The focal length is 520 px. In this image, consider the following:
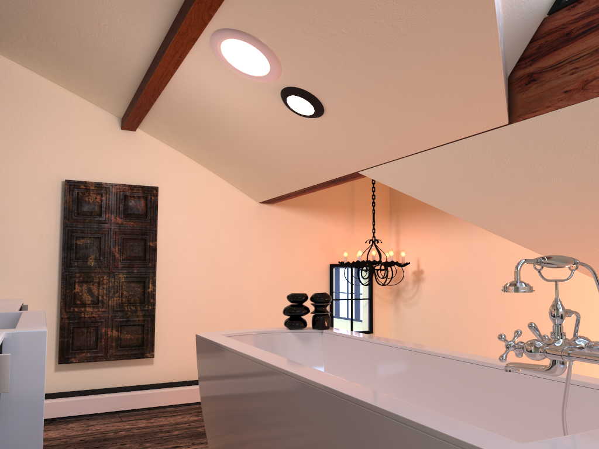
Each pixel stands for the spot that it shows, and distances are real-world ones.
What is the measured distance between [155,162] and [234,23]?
196cm

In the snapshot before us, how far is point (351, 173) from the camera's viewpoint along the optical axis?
3.04m

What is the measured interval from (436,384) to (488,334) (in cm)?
194

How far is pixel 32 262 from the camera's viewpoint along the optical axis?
356 centimetres

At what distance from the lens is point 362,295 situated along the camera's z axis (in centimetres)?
474

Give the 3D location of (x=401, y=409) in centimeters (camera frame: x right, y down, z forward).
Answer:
(24, 38, 121)

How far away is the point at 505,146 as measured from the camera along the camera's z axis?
6.91ft

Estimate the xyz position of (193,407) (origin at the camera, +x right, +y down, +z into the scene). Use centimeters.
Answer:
(-76, 117, 375)

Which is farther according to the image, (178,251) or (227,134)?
(178,251)

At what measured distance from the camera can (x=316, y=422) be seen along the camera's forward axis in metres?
1.51

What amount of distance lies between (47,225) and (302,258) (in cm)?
200

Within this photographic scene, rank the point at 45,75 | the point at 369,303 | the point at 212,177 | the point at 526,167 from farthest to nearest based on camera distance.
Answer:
1. the point at 369,303
2. the point at 212,177
3. the point at 45,75
4. the point at 526,167

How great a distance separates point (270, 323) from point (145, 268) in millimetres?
1130

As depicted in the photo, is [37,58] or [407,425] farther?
[37,58]

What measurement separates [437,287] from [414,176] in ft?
6.22

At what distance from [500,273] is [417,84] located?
209cm

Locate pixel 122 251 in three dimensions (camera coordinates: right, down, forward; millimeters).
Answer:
(-1291, 43, 3781)

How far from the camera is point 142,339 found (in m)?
3.82

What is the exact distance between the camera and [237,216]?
425 cm

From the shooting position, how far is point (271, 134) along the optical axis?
308 cm

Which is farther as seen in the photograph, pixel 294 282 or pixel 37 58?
pixel 294 282

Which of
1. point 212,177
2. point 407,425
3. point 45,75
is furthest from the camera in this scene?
point 212,177

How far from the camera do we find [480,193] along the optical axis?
7.78 ft
